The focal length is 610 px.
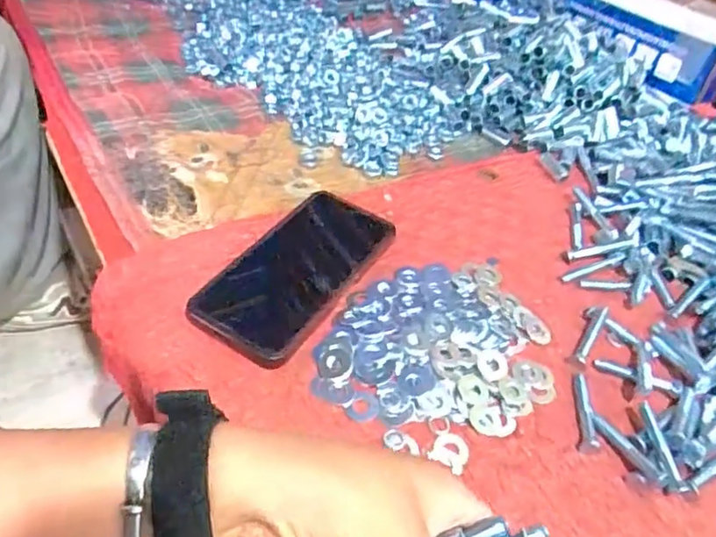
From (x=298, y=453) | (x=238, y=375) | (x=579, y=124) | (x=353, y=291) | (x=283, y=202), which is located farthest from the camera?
(x=579, y=124)

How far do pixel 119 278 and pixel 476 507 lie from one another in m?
0.29

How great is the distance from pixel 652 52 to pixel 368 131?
0.36 metres

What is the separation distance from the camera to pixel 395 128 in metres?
0.60

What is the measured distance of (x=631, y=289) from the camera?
1.597 ft

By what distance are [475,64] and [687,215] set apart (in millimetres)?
276

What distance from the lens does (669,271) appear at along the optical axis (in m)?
0.51

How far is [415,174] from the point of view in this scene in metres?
0.56

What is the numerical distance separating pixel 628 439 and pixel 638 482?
0.03 metres

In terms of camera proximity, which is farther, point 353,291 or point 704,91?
point 704,91

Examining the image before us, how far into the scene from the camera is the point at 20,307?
881mm

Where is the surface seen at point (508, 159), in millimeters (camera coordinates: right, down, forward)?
(148, -108, 597)

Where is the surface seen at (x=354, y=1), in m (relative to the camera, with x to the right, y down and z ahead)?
(-0.005, -0.399, 0.905)

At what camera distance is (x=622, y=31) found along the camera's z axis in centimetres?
71.1

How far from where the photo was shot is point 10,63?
641 mm

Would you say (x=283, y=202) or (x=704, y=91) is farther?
(x=704, y=91)

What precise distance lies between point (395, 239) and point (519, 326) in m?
0.12

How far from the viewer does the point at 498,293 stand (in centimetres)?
46.7

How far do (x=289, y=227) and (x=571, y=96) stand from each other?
0.37m

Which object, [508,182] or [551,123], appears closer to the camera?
[508,182]

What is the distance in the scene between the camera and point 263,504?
0.23 m

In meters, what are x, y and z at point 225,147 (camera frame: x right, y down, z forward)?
(-0.120, -0.110, 0.550)

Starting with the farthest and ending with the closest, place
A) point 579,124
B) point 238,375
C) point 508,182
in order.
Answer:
1. point 579,124
2. point 508,182
3. point 238,375
